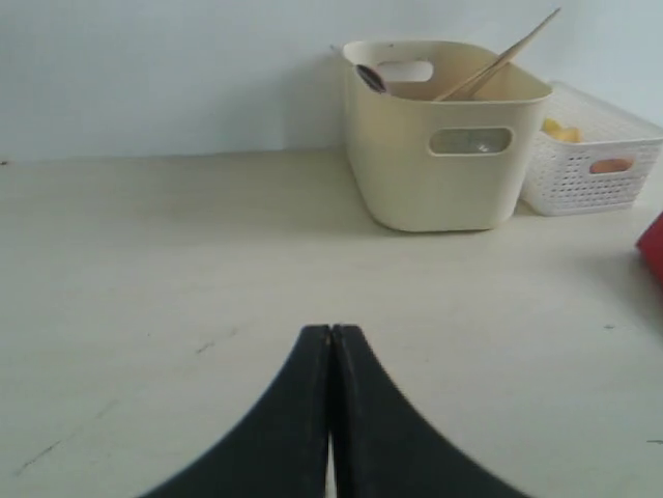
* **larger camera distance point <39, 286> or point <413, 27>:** point <413, 27>
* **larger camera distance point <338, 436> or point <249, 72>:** point <249, 72>
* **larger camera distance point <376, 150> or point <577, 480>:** point <376, 150>
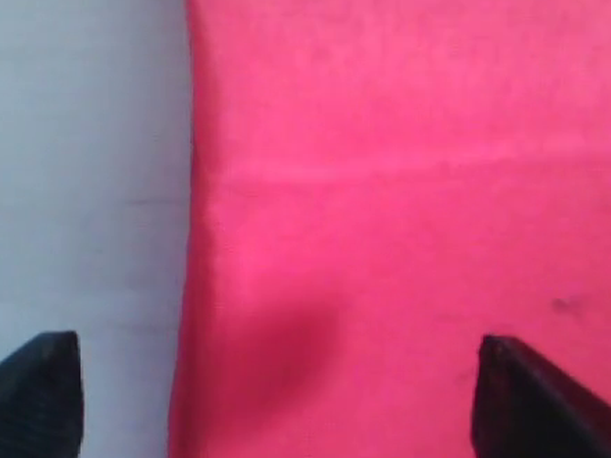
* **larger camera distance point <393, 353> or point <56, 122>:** point <393, 353>
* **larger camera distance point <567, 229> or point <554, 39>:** point <567, 229>
